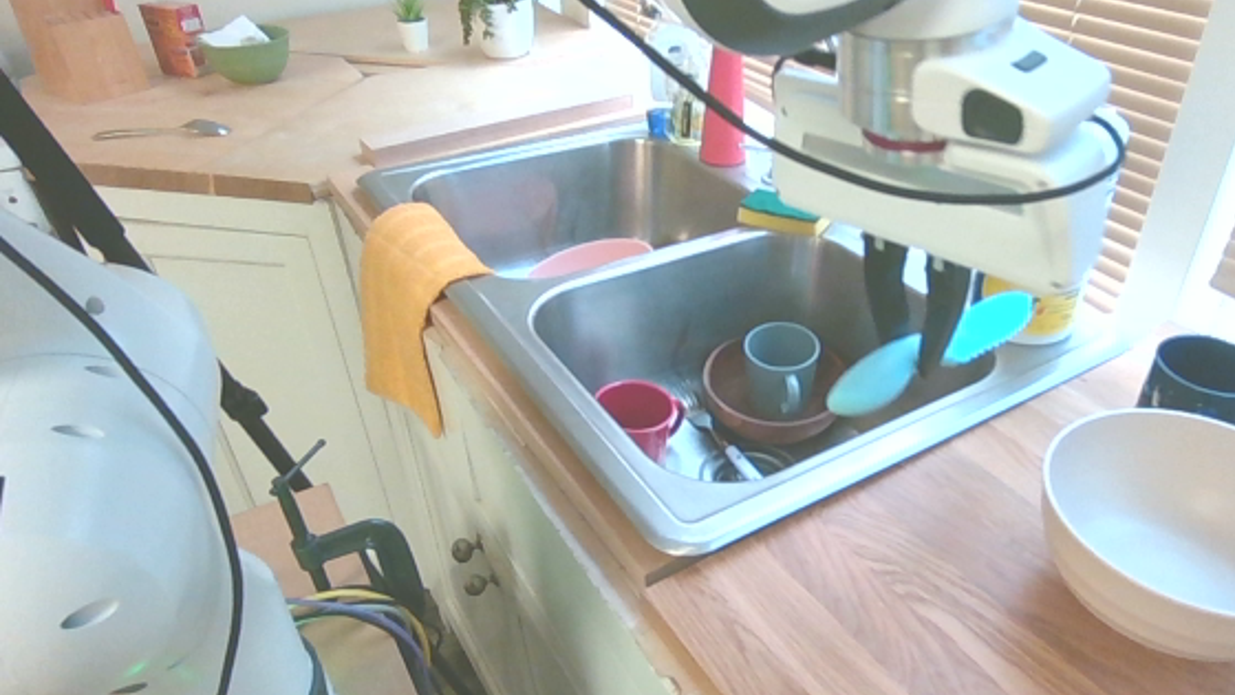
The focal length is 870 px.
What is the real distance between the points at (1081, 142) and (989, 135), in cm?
4.3
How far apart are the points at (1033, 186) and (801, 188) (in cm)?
15.4
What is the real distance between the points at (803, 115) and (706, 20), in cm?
15.3
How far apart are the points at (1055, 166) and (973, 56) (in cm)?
6.3
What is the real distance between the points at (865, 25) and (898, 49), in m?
0.026
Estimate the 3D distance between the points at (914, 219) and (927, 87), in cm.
8.9
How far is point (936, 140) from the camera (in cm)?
43.5
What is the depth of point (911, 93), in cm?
40.9
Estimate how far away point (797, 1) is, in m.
0.344
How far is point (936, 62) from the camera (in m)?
0.397
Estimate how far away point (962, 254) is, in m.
0.467
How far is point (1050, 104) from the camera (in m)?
0.379
